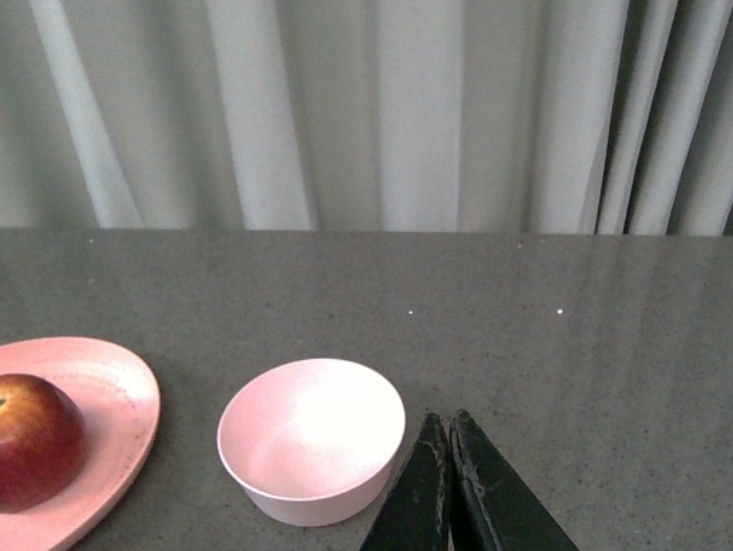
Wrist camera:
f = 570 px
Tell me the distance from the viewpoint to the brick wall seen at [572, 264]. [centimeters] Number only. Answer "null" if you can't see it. null
Locate a bowl and estimate the distance from the camera (centimeters). Answer "null" if you can't see it. [312, 439], 41.2 centimeters
